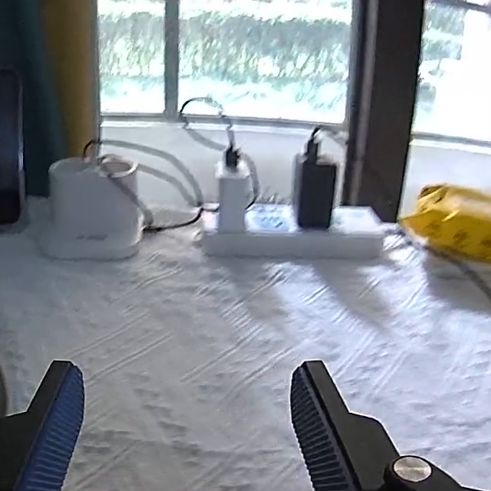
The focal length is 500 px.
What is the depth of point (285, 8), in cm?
183.6
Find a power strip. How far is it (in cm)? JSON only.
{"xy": [354, 233], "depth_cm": 48.3}
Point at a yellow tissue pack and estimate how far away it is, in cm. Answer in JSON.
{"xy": [467, 223], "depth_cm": 43.2}
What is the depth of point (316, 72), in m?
1.93
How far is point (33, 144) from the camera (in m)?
0.54
